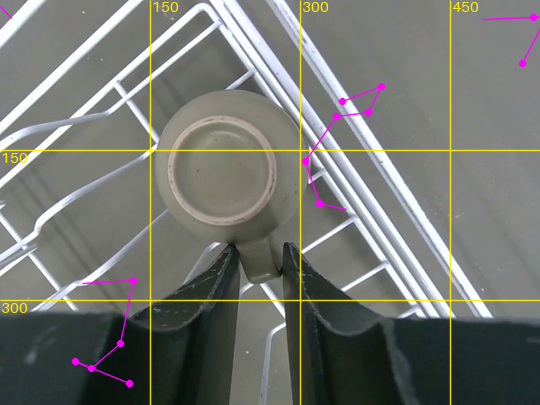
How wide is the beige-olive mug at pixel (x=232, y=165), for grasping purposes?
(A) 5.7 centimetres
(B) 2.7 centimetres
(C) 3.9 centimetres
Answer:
(A) 5.7 centimetres
